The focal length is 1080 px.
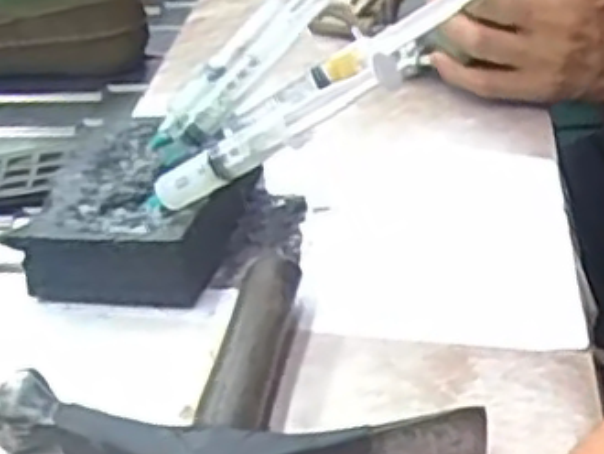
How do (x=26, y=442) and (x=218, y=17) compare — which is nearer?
(x=26, y=442)

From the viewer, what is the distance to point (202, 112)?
1.659 feet

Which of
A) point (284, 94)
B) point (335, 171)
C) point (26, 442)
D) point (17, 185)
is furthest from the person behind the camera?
point (17, 185)

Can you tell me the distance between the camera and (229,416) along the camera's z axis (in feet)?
1.24

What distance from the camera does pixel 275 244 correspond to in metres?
0.51

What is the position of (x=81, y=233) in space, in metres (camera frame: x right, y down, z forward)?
(-0.095, 0.003, 0.469)

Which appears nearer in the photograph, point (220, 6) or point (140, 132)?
point (140, 132)

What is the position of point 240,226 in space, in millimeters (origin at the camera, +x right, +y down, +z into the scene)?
(-30, 0, 525)

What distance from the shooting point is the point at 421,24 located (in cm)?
48.9

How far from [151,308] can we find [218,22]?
0.38 meters

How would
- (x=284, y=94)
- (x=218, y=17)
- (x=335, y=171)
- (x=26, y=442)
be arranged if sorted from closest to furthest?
(x=26, y=442) → (x=284, y=94) → (x=335, y=171) → (x=218, y=17)

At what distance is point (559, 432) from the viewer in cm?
38.4

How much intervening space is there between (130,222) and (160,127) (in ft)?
0.28

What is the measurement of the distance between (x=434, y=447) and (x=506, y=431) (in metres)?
0.03

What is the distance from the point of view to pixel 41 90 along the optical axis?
0.85 m

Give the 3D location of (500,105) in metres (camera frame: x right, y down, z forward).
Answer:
(0.117, -0.072, 0.633)

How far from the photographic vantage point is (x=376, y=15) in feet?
2.48

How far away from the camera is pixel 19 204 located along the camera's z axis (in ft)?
2.23

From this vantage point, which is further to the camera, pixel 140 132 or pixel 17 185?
pixel 17 185

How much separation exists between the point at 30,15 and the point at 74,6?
3.6 centimetres

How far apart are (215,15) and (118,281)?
39.8 centimetres

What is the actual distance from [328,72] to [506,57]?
15.6 centimetres

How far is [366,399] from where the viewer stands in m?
0.41
